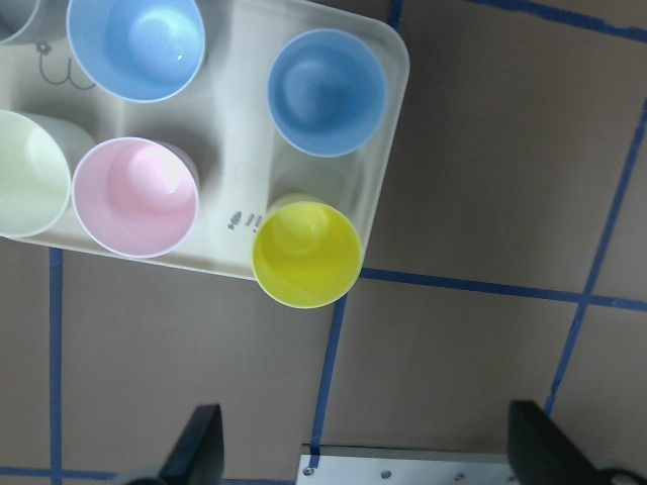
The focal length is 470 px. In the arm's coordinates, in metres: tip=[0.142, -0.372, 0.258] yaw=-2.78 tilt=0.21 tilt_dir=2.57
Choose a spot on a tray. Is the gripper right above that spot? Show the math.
Tray: pixel (218, 120)
Spot straight below the gripper: (307, 237)
Error right in the picture ~ -0.065 m
Error up in the picture ~ 0.093 m
Picture right, in the arm's axes = (cos(yaw), sin(yaw)) = (cos(-2.78), sin(-2.78)) = (-0.935, -0.354)
Picture up, in the arm's axes = (-sin(yaw), cos(yaw)) = (0.354, -0.935)
Move = error right * picture right + error up * picture up = -0.065 * (-0.935, -0.354) + 0.093 * (0.354, -0.935) = (0.094, -0.064) m
Goal = tip + move = (0.142, -0.372) + (0.094, -0.064) = (0.236, -0.436) m
Length of the move = sqrt(0.094**2 + (-0.064)**2) = 0.114 m
Lined up (within 0.02 m)? 0.114 >= 0.02, so no
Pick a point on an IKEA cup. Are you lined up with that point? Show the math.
IKEA cup: pixel (133, 184)
Spot straight below the gripper: (307, 237)
Error right in the picture ~ -0.134 m
Error up in the picture ~ 0.046 m
Picture right, in the arm's axes = (cos(yaw), sin(yaw)) = (cos(-2.78), sin(-2.78)) = (-0.935, -0.354)
Picture up, in the arm's axes = (-sin(yaw), cos(yaw)) = (0.354, -0.935)
Move = error right * picture right + error up * picture up = -0.134 * (-0.935, -0.354) + 0.046 * (0.354, -0.935) = (0.142, 0.004) m
Goal = tip + move = (0.142, -0.372) + (0.142, 0.004) = (0.284, -0.368) m
Length of the move = sqrt(0.142**2 + 0.004**2) = 0.142 m
Lined up (within 0.02 m)? 0.142 >= 0.02, so no
